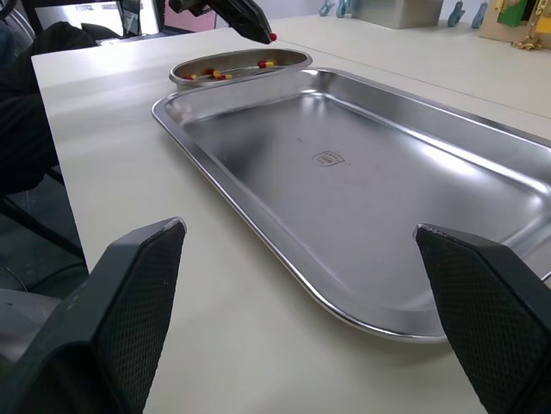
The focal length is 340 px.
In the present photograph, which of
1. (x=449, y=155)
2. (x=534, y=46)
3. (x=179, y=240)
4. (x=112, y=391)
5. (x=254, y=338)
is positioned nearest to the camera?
(x=112, y=391)

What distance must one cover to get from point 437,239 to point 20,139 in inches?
40.73

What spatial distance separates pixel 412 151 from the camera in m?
0.269

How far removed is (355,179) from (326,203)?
3.7 centimetres

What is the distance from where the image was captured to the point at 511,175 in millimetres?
236

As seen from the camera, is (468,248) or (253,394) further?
(253,394)

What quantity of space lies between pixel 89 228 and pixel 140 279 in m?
0.167

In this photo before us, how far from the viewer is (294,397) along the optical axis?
124 mm

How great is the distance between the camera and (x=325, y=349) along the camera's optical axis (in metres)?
0.138

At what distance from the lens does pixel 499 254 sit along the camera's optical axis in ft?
0.239

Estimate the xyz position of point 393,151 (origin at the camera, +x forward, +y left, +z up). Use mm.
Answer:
(271, -95, 46)

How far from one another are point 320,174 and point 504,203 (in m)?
0.120

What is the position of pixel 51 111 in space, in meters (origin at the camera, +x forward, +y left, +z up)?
(0.377, 0.252, 0.109)

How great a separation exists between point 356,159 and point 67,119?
0.999 feet

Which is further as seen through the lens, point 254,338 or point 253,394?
point 254,338

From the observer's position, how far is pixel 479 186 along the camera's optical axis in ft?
0.744

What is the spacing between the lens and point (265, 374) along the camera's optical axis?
0.133 m

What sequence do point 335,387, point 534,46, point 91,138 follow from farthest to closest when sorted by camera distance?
point 534,46
point 91,138
point 335,387

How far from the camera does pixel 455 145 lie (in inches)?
10.49

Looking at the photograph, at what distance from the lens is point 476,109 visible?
34.4cm

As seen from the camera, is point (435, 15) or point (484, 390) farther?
point (435, 15)

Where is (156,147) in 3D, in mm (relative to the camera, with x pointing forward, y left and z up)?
(296, 104, 53)

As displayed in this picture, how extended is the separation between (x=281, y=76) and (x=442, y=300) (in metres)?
0.317
